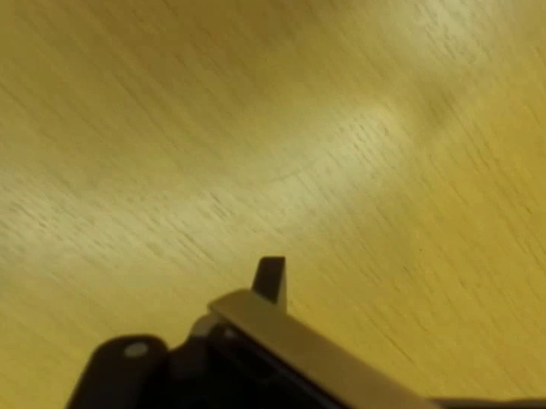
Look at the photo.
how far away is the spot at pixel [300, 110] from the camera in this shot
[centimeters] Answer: The estimated depth of the spot at pixel [300, 110] from the camera is 23.9 cm.
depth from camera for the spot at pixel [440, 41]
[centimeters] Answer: The distance from the camera to the spot at pixel [440, 41] is 22.3 cm.
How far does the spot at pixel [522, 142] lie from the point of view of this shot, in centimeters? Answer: The camera sees the spot at pixel [522, 142] at a depth of 24.1 cm.
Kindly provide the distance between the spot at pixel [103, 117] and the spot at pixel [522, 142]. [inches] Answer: The straight-line distance between the spot at pixel [103, 117] and the spot at pixel [522, 142] is 7.3 in.
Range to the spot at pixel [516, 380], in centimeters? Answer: In this image, the depth of the spot at pixel [516, 380] is roughly 29.9 cm.
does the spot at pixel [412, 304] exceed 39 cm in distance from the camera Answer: no
